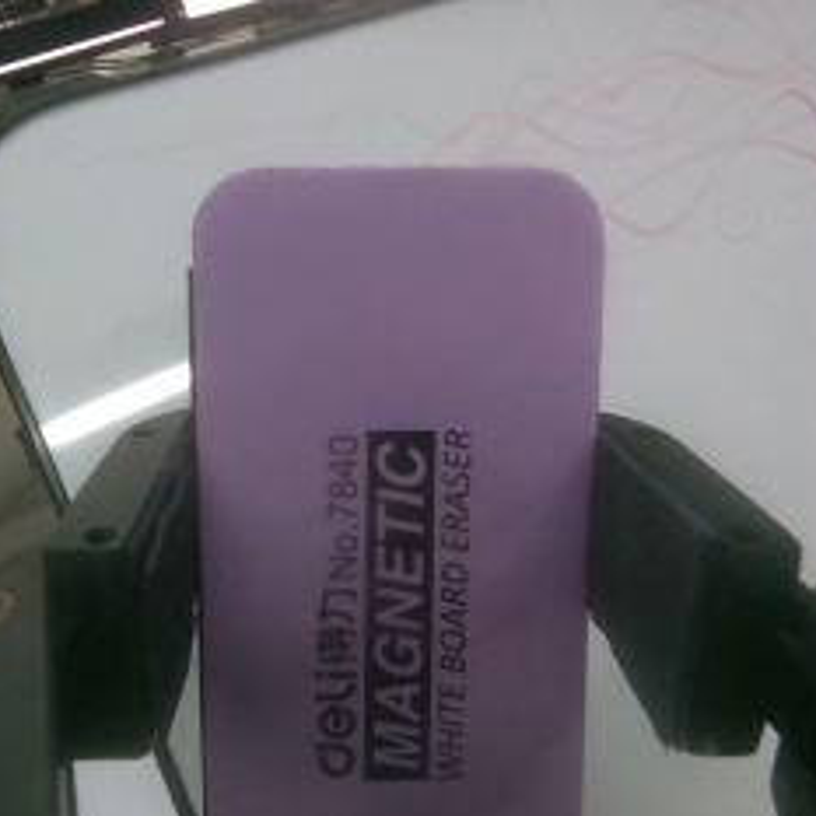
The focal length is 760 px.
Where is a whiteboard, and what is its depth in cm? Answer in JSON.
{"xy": [807, 145], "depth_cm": 21.2}
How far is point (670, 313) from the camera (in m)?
0.196
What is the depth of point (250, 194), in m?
0.089
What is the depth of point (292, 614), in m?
0.091
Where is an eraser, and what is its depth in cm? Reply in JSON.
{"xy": [400, 285], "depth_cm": 9.0}
